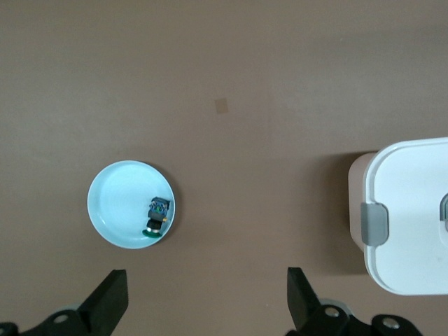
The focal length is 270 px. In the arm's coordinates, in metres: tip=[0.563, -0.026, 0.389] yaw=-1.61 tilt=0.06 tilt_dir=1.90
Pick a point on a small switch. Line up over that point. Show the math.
Small switch: pixel (159, 213)
Where the gripper would land: (232, 180)
Offset right in the image ≈ -0.147 m
Offset up in the image ≈ -0.063 m
Image right, in the arm's axes = (cos(yaw), sin(yaw)) = (cos(-1.61), sin(-1.61)) = (-0.039, -0.999)
Image up, in the arm's axes = (-sin(yaw), cos(yaw)) = (0.999, -0.039)
Move = offset right * image right + offset up * image up = -0.147 * (-0.039, -0.999) + (-0.063) * (0.999, -0.039) = (-0.057, 0.149) m
Goal = tip + move = (0.563, -0.026) + (-0.057, 0.149) = (0.506, 0.123) m
Distance to move = sqrt((-0.057)^2 + 0.149^2) = 0.160 m
Already lined up (within 0.02 m)? 0.160 >= 0.02, so no
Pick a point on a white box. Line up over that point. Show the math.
White box: pixel (409, 217)
Where the gripper would land: (232, 180)
Offset right in the image ≈ 0.268 m
Offset up in the image ≈ -0.035 m
Image right, in the arm's axes = (cos(yaw), sin(yaw)) = (cos(-1.61), sin(-1.61)) = (-0.039, -0.999)
Image up, in the arm's axes = (-sin(yaw), cos(yaw)) = (0.999, -0.039)
Move = offset right * image right + offset up * image up = 0.268 * (-0.039, -0.999) + (-0.035) * (0.999, -0.039) = (-0.045, -0.266) m
Goal = tip + move = (0.563, -0.026) + (-0.045, -0.266) = (0.518, -0.292) m
Distance to move = sqrt((-0.045)^2 + (-0.266)^2) = 0.270 m
Already lined up (within 0.02 m)? 0.270 >= 0.02, so no
